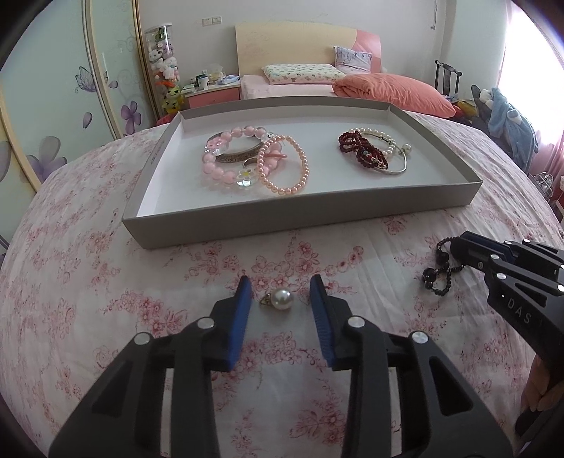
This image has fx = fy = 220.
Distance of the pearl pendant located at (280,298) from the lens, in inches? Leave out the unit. 4.5
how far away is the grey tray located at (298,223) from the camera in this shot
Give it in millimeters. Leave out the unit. 148
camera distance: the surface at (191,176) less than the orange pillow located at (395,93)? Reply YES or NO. YES.
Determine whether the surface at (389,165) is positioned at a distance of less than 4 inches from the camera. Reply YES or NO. NO.
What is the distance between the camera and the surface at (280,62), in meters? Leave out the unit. 1.579
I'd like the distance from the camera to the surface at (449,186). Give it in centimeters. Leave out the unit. 14.2
